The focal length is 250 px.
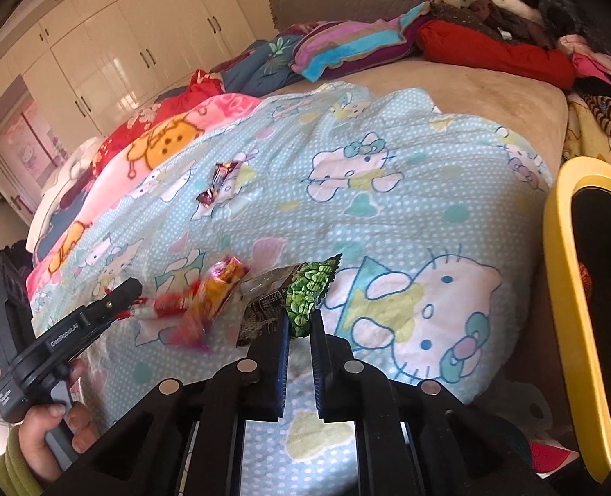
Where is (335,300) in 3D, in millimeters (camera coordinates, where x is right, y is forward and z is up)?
(18, 150, -32)

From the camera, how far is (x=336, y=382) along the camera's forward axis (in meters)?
0.072

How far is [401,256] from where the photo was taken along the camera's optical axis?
0.513 ft

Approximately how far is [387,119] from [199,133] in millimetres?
432

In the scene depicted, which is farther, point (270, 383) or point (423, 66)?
point (423, 66)

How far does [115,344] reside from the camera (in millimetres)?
192

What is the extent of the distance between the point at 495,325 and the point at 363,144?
0.223 meters

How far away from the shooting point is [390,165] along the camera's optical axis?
0.226 meters

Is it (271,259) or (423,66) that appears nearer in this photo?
(271,259)

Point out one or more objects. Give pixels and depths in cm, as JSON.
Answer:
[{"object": "pale blue dotted cartoon-cat bedsheet", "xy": [383, 199], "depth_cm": 20.0}]

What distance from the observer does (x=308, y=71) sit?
532 mm

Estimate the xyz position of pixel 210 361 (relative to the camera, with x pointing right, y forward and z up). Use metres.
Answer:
(-0.063, 0.148, -0.076)

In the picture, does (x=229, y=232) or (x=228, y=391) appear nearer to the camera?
(x=228, y=391)

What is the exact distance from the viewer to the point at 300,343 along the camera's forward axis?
0.141m

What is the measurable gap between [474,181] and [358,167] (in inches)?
4.54

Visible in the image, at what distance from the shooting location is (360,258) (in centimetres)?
16.5

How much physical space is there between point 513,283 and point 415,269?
80mm

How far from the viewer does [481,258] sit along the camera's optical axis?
14.1 cm
